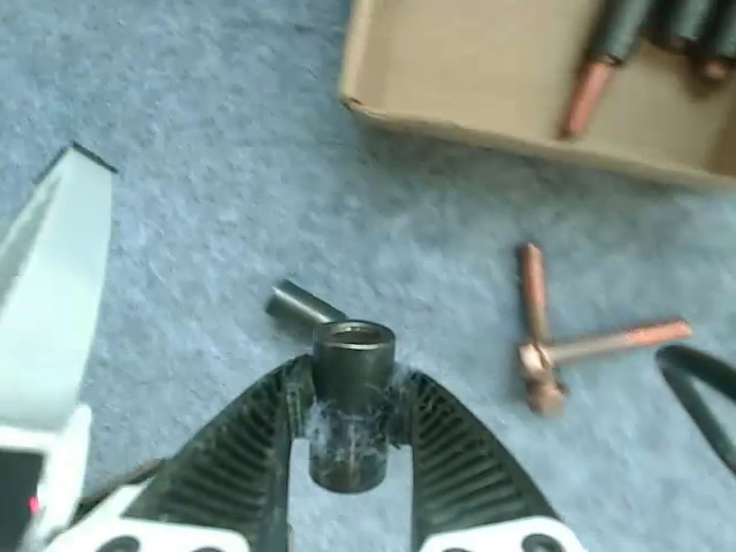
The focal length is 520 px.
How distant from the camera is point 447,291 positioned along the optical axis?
23.0 centimetres

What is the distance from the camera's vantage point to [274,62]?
22.1 centimetres

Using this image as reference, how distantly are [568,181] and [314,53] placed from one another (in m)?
0.12

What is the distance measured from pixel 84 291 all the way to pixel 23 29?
187 millimetres

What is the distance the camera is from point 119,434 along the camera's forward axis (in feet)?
0.85

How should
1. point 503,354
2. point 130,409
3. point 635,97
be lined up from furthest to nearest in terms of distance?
point 130,409
point 503,354
point 635,97

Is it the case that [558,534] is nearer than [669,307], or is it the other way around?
[558,534]

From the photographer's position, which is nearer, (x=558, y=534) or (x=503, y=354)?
(x=558, y=534)

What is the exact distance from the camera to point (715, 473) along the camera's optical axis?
23.1 centimetres

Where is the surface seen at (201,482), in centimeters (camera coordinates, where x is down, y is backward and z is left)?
(3.3, -8.4, 2.9)

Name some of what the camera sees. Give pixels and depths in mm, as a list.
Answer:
- sleeve (349, 419): 111 mm
- loose bolt (533, 311): 220 mm

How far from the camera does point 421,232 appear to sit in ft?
0.74

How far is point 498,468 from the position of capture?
0.296 feet

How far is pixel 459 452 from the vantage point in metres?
0.10

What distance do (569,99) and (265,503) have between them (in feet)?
0.62

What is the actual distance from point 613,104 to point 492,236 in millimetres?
70

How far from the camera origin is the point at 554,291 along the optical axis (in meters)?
0.23

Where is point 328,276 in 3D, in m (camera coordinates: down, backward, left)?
(0.000, -0.235, 0.024)
